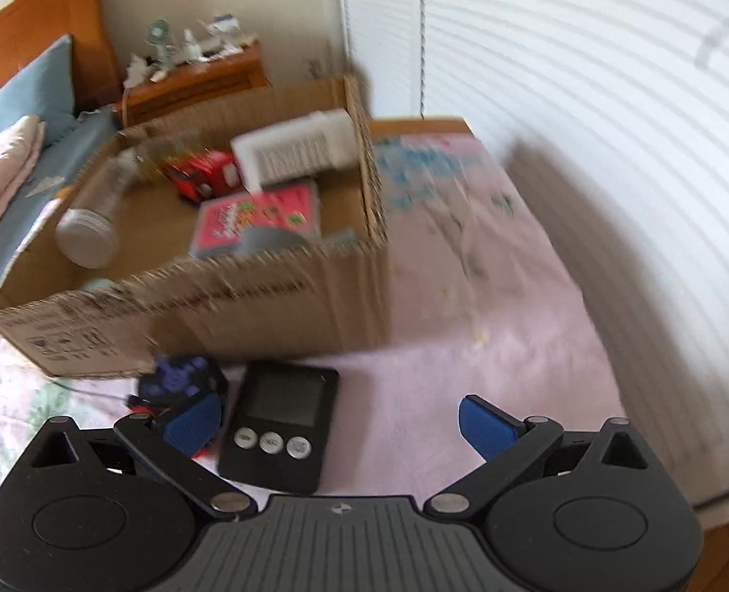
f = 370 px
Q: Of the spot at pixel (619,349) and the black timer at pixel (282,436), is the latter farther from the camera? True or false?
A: false
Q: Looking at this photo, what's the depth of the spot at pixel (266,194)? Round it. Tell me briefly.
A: The depth is 25 centimetres.
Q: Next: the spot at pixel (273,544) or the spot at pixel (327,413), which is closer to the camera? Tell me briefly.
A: the spot at pixel (273,544)
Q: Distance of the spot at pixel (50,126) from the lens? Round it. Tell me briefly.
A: It's 74 centimetres away.
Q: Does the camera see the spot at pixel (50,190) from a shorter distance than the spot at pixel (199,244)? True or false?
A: false
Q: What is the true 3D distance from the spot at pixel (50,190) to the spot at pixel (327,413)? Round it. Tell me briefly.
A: roughly 86 centimetres
